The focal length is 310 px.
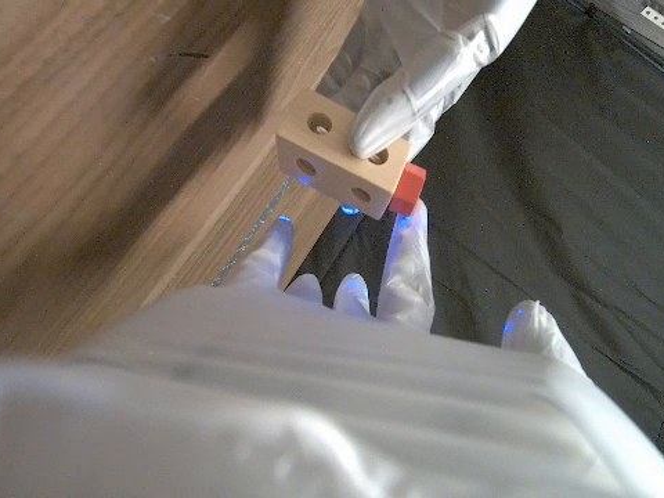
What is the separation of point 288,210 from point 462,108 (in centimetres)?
55.3

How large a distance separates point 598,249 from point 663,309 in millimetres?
187

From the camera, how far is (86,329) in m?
0.234

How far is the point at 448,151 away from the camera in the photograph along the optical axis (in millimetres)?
694

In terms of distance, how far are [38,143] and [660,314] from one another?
98.5 centimetres

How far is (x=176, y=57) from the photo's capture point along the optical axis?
0.615 feet

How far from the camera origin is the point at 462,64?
0.146 m

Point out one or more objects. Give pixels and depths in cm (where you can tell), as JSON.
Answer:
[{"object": "red-headed screw", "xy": [408, 187]}, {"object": "pale wooden block", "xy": [340, 163], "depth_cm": 13.2}]

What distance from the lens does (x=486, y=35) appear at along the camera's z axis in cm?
14.4

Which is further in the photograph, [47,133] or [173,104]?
[173,104]

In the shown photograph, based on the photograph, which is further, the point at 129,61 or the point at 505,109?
the point at 505,109

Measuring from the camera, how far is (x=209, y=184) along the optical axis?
0.871 ft

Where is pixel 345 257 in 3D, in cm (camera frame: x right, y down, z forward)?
(3.1, 1.8, 62.9)

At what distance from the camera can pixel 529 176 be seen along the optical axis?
678 millimetres

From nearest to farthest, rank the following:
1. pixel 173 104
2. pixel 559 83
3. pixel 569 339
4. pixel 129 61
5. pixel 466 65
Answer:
pixel 466 65 → pixel 129 61 → pixel 173 104 → pixel 569 339 → pixel 559 83

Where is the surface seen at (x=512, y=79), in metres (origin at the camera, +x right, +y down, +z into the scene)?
(0.471, -0.407, 0.753)

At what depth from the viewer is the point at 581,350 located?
1.872ft

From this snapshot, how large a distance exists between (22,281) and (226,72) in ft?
0.516
